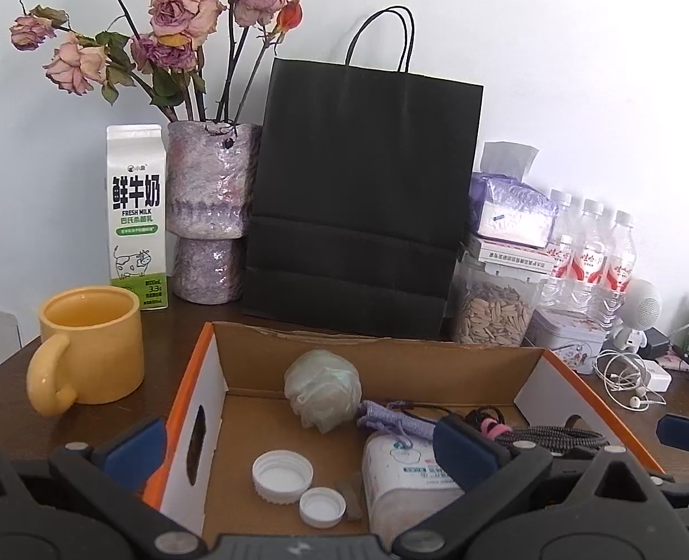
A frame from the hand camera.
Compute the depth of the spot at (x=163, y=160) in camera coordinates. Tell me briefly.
The z-distance from the camera to the spot at (x=163, y=160) is 0.445 m.
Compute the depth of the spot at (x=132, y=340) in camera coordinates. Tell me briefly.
The z-distance from the camera to the spot at (x=132, y=340) is 0.318 m.
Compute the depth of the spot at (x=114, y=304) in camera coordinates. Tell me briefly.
The z-distance from the camera to the spot at (x=114, y=304) is 0.351 m.
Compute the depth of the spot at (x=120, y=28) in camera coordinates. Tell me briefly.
The z-distance from the camera to the spot at (x=120, y=28) is 0.508 m.
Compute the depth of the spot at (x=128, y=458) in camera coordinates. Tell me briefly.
The z-distance from the camera to the spot at (x=128, y=458) is 0.095 m.
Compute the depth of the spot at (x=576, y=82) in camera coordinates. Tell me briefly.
The z-distance from the camera to the spot at (x=576, y=82) is 0.515 m.
